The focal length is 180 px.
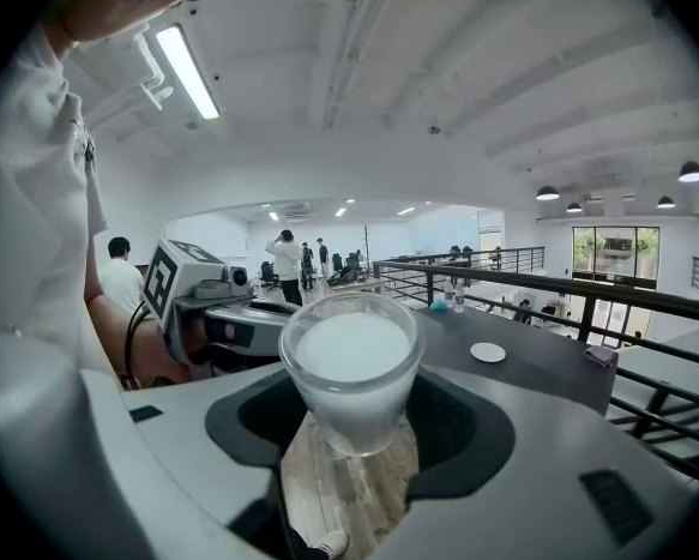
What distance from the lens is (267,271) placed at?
22.405 ft

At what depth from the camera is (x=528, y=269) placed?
15.705 ft

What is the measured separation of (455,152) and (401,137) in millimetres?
1464

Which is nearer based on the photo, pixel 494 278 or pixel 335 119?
pixel 494 278

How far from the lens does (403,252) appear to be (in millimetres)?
6872

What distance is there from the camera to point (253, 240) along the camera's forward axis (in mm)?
6789

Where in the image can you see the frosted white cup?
(351, 368)

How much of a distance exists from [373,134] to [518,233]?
5.669 meters

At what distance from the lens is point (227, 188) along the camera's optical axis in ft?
8.142

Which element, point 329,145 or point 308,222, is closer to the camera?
point 329,145

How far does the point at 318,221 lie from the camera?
693.8cm

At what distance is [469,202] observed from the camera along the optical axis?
3.710 meters

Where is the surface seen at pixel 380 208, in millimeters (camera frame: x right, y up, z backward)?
(1161, 2726, -6491)

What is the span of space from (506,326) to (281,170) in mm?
3425

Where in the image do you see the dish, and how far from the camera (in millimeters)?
(489, 354), 628 millimeters

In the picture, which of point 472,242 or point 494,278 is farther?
point 472,242

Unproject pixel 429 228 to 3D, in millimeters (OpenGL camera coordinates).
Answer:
(3065, 1981, -6398)

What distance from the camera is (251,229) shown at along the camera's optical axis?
6649 millimetres

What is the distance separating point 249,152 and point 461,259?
553.2cm
